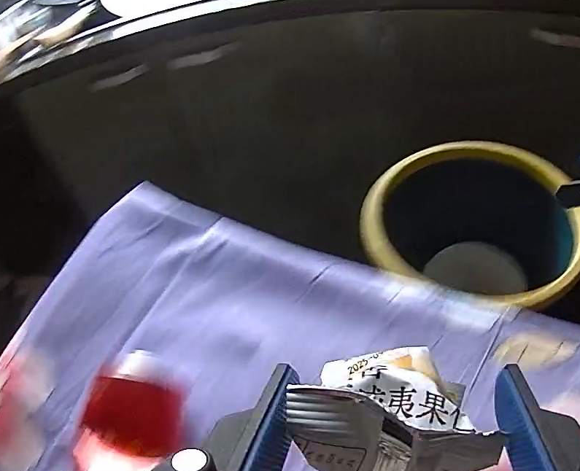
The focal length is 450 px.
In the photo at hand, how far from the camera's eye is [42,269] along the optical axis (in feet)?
4.610

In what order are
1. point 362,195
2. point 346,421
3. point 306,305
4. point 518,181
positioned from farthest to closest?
point 362,195 → point 518,181 → point 306,305 → point 346,421

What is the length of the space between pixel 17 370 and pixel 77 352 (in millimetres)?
66

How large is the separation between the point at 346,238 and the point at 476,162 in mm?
550

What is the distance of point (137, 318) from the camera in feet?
1.196

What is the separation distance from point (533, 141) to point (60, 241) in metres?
1.281

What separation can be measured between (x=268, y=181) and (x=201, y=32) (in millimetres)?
348

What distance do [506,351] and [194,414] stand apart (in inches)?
8.78

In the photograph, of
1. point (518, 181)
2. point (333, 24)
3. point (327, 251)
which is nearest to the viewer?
point (518, 181)

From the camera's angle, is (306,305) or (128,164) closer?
(306,305)

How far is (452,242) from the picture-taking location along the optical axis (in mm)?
566

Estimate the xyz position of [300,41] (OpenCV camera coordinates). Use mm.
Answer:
(4, -312, 683)

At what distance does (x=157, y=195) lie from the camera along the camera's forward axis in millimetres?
445

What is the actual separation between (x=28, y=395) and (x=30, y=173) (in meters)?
0.900

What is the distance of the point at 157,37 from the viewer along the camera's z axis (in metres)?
0.714

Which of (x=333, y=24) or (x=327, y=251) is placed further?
(x=327, y=251)

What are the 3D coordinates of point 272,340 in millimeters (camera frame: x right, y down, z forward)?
(-14, 76, 324)

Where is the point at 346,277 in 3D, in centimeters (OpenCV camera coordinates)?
(4.3, 3.2, 34.0)

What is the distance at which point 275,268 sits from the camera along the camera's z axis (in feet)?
1.190

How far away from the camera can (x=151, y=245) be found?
408 mm

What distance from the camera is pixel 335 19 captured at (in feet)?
2.101

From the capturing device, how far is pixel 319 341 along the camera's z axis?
0.314 meters

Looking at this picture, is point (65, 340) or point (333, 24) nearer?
point (65, 340)
